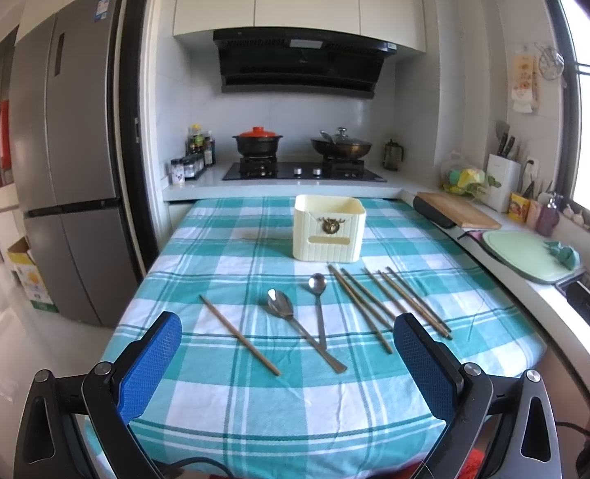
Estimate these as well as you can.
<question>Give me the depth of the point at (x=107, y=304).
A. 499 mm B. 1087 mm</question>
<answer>B</answer>
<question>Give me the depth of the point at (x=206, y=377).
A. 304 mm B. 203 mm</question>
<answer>A</answer>
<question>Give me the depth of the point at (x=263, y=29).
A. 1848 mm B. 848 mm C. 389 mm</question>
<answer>B</answer>
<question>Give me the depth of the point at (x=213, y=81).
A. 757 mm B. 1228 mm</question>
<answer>B</answer>
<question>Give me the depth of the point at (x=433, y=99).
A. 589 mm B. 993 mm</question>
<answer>B</answer>
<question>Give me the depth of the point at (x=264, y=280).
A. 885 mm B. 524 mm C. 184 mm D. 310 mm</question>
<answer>B</answer>
